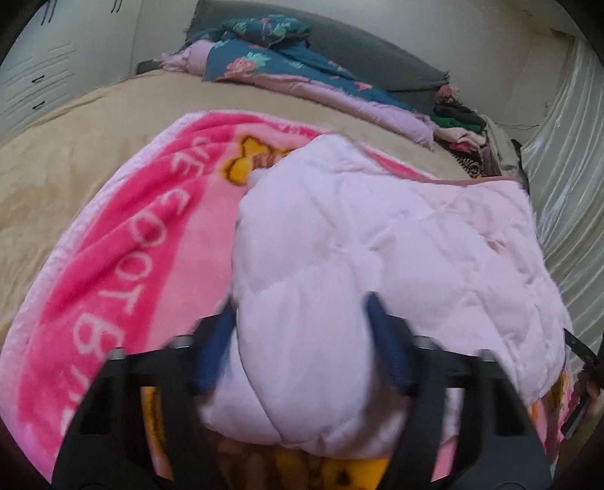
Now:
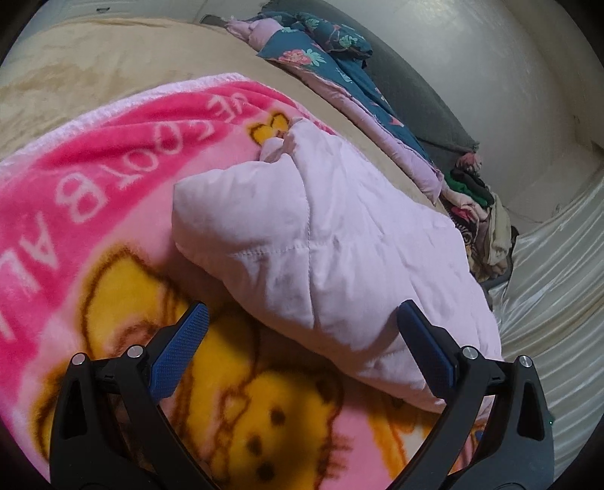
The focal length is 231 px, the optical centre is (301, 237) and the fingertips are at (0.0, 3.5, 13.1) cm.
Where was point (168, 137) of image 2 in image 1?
[148, 228]
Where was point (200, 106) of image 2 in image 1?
[165, 173]
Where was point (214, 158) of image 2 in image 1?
[204, 223]
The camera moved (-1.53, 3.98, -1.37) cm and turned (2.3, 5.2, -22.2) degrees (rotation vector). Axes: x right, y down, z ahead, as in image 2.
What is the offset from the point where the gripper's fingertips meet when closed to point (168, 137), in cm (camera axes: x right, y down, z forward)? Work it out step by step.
In image 1: (148, 228)
Lens distortion: too large to triangulate
Depth ≈ 18.1 cm
Right of the camera ≈ -12.8 cm
Down from the camera ≈ -9.7 cm
Offset = (right, down, depth) - fingertips = (-12.8, -9.7, 18.1) - (0.0, 3.5, 13.1) = (-12.8, -13.2, 5.0) cm
Is that point where the fingertips would close? no
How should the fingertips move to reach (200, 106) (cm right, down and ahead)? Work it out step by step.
In image 1: (165, 173)
Lens distortion: too large to triangulate
Depth ≈ 23.8 cm
Right of the camera ≈ -12.8 cm
Down from the camera ≈ -16.6 cm
Offset = (right, down, depth) - fingertips = (-12.8, -16.6, 23.8) - (0.0, 3.5, 13.1) = (-12.8, -20.1, 10.7) cm
Is that point where the fingertips would close? no
